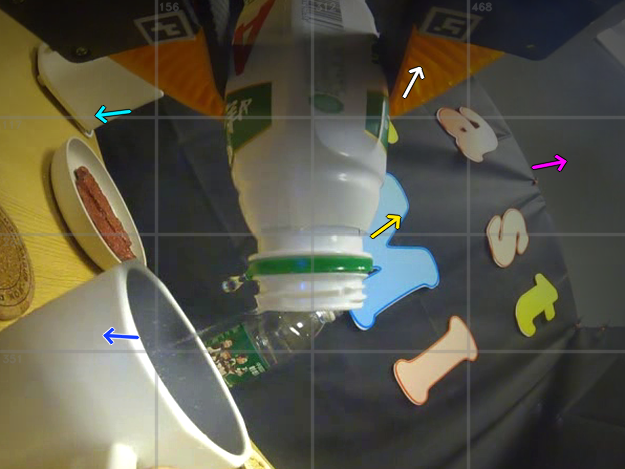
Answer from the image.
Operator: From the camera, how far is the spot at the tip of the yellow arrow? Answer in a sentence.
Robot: I'd estimate 888 mm.
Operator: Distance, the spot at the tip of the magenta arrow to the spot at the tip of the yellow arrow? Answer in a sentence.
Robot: My estimate is 1015 mm.
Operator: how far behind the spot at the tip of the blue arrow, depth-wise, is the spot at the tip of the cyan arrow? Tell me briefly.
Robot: Something like 358 mm.
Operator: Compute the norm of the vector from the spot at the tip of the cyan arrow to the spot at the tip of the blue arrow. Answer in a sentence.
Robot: It's about 512 mm.
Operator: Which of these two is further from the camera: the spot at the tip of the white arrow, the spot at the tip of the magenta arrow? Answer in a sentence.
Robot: The spot at the tip of the magenta arrow, it's more distant.
